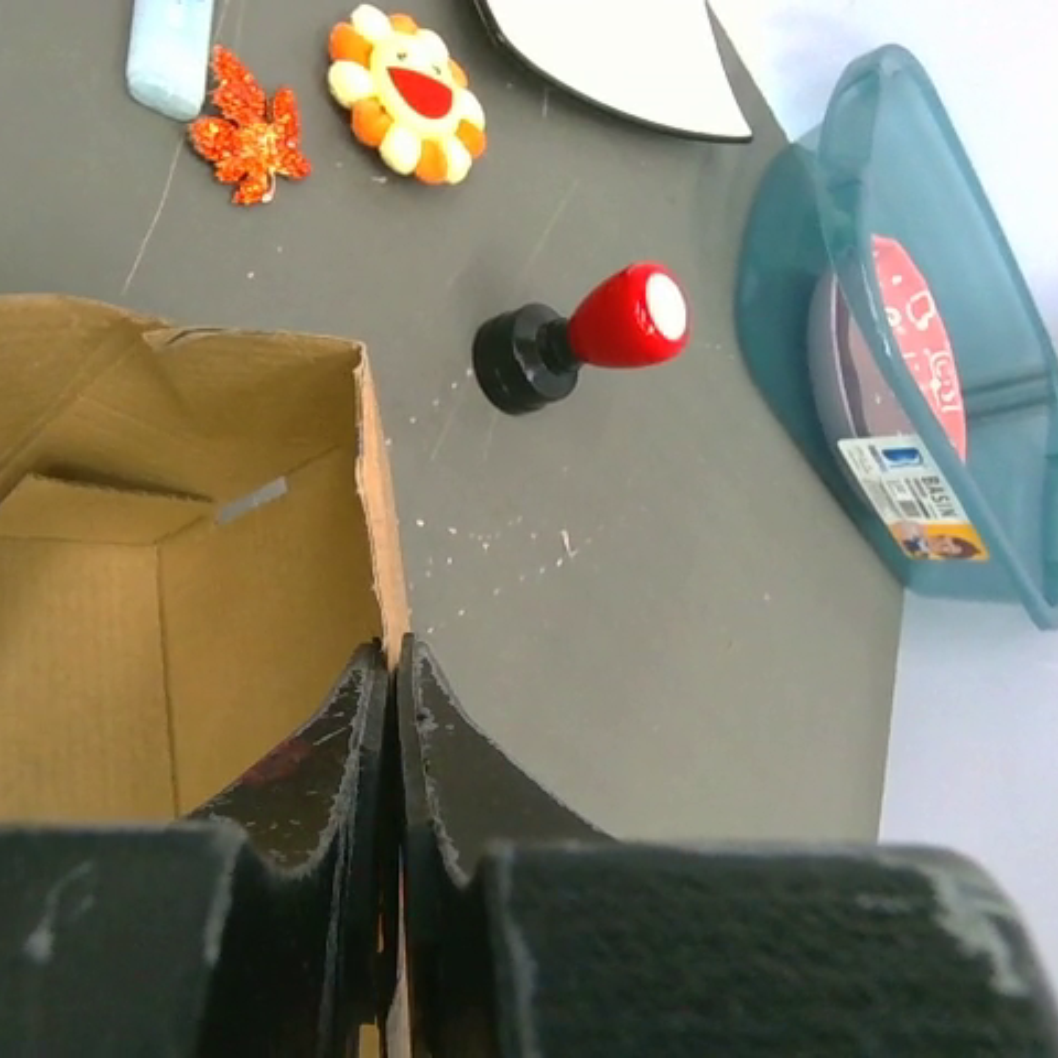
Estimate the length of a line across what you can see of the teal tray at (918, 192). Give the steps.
Real size ≈ 32.4 cm
Edge pixels: (800, 139), (1017, 602)
Apparent size = √((1017 − 800)² + (602 − 139)²) = 511 px
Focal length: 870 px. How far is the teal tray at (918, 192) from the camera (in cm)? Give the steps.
Depth = focal length × real size ÷ apparent size = 870 × 32.4 ÷ 511 = 55.2 cm
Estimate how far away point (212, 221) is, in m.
0.270
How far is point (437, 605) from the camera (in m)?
0.311
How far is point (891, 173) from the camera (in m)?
0.570
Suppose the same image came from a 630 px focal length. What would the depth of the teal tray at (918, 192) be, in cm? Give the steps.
Depth = focal length × real size ÷ apparent size = 630 × 32.4 ÷ 511 = 39.9 cm
